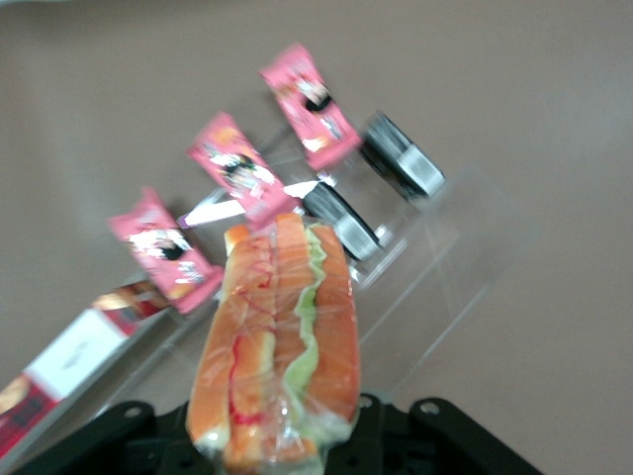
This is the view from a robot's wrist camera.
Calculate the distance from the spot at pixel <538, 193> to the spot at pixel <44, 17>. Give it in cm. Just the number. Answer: 61.4
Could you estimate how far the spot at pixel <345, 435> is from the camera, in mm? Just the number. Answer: 84
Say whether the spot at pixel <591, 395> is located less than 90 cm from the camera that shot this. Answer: Yep
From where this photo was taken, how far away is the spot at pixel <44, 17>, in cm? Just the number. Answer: 44.0
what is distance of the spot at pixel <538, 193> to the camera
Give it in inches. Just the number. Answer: 17.6
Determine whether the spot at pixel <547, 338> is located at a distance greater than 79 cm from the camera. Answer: Nope
